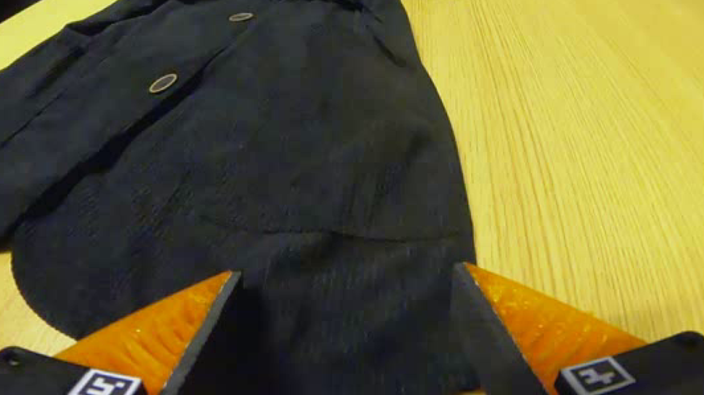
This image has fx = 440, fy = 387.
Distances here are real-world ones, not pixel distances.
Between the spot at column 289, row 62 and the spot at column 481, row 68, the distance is 0.129 meters.
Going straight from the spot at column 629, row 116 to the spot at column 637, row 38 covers 0.145 meters.
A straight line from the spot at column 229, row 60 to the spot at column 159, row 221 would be 0.153 meters long.
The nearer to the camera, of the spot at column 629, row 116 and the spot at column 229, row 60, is the spot at column 629, row 116.
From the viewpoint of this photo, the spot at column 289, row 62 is 0.272 meters away.
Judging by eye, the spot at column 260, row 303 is 0.155 meters from the camera.
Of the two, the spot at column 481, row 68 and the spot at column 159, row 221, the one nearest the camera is the spot at column 159, row 221.
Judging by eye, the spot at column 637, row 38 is 0.295 meters from the camera.
